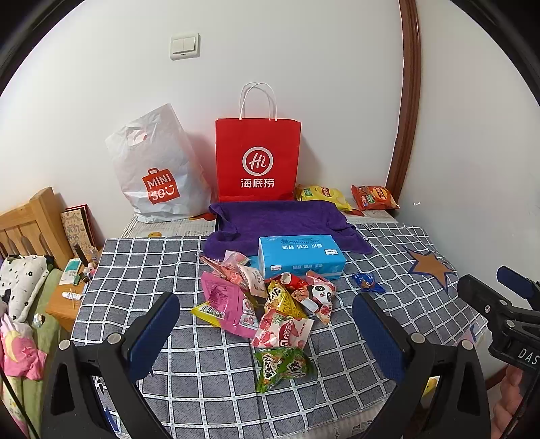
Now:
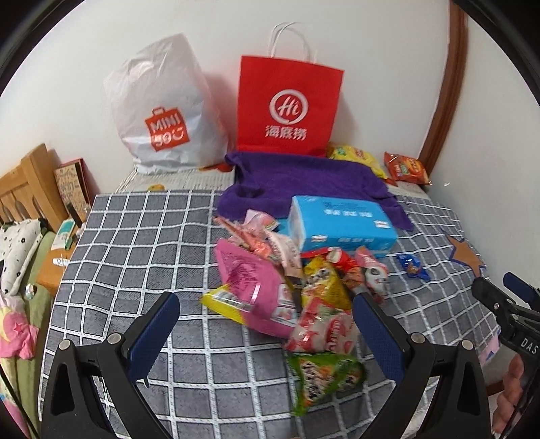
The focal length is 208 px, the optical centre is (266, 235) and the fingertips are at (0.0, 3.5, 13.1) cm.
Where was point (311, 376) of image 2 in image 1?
[268, 361]
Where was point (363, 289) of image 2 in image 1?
[309, 302]
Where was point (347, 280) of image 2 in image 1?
[295, 295]
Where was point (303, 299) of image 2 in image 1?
[265, 311]
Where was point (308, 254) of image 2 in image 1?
[269, 279]
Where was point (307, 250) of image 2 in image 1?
[269, 277]
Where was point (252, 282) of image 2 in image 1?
[224, 298]
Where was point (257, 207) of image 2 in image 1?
[232, 248]
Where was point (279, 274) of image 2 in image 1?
[245, 293]
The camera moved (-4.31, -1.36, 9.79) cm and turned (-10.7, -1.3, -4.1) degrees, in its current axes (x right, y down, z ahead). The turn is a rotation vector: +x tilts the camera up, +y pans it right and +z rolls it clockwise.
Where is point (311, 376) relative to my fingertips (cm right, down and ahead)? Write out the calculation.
In image 1: (268, 361)
Lens distortion: too large to triangulate
Depth by eye: about 15.4 cm
Right of the camera: about 4.1 cm
Down from the camera: about 12.8 cm
Offset = (right, down, depth) - fingertips = (4.1, 12.8, 15.4) - (0.0, 3.5, 13.1) = (4.1, 9.3, 2.3) cm
Between the fingers? no
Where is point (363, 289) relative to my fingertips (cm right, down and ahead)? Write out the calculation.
In image 1: (309, 302)
Lens distortion: too large to triangulate
Depth by eye: about 21.2 cm
Right of the camera: about 11.0 cm
Down from the camera: about 6.2 cm
Offset = (right, down, depth) - fingertips = (11.0, 6.2, 21.2) - (0.0, 3.5, 13.1) = (11.0, 2.7, 8.1) cm
Between the fingers? no
